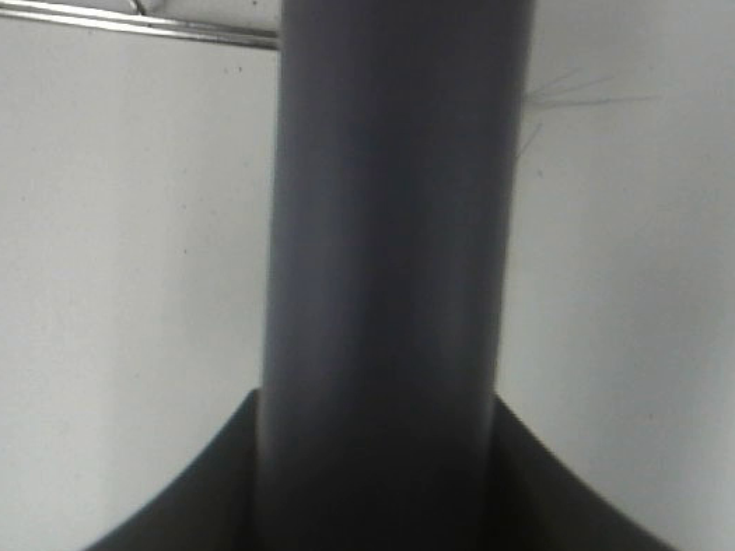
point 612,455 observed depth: 22.8 centimeters
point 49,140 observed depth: 19.2 centimeters
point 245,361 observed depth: 20.8 centimeters
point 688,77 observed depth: 21.1 centimeters
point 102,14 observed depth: 18.9 centimeters
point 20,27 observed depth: 18.7 centimeters
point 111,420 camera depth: 20.6 centimeters
